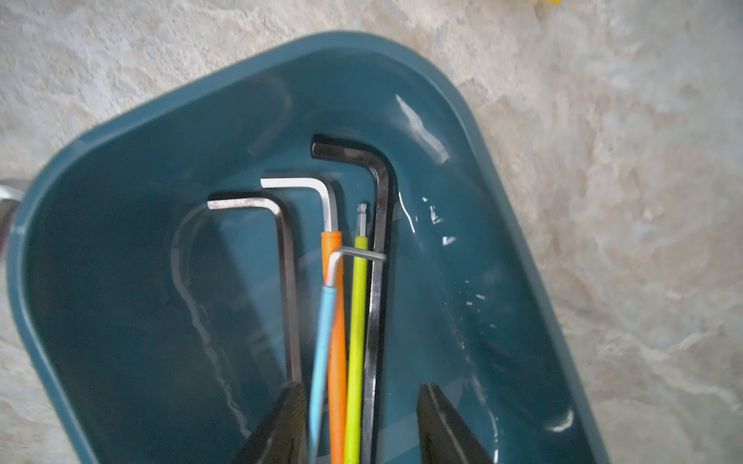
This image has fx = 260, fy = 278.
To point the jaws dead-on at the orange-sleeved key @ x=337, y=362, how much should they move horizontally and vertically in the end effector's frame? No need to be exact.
It's 0.01 m to the left and 0.03 m down in the gripper's frame.

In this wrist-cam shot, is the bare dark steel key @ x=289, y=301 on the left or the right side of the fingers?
Confirmed: left.

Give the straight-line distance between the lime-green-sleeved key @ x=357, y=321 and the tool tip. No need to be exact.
Close to 0.05 m.

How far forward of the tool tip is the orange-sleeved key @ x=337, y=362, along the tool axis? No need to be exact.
Roughly 0.04 m ahead of the tips.

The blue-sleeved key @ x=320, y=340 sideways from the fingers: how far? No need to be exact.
0.02 m to the left.

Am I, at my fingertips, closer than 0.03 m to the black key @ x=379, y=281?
No

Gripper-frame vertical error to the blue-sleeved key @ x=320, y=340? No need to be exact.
The gripper's vertical error to the blue-sleeved key @ x=320, y=340, expressed in its own frame, is 0.02 m down.

